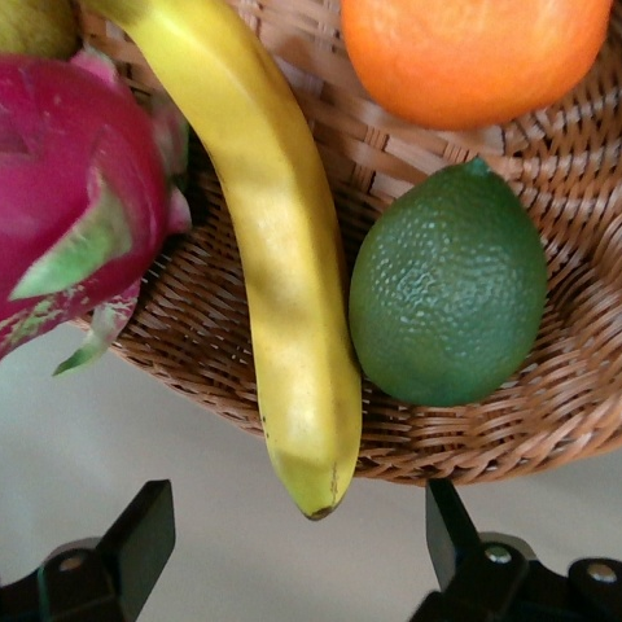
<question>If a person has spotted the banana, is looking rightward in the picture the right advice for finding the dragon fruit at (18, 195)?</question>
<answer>No</answer>
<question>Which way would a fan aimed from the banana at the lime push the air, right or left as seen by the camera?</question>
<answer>Right</answer>
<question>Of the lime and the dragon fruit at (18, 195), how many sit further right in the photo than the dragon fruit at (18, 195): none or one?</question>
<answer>One</answer>
